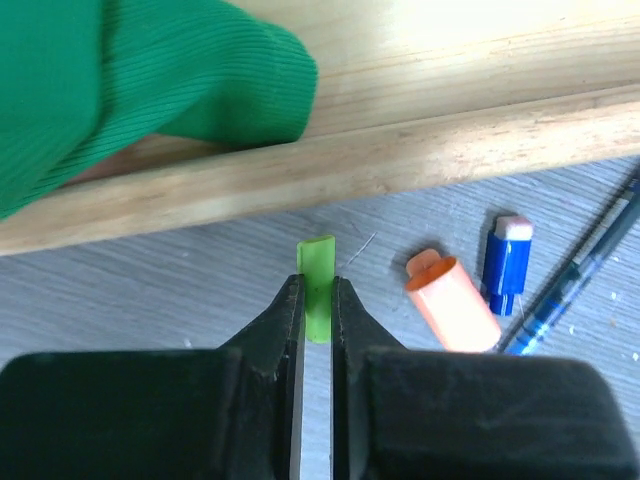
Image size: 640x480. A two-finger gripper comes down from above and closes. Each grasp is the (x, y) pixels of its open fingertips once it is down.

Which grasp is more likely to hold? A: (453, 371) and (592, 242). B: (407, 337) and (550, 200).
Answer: B

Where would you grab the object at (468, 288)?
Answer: [[372, 322], [574, 242]]

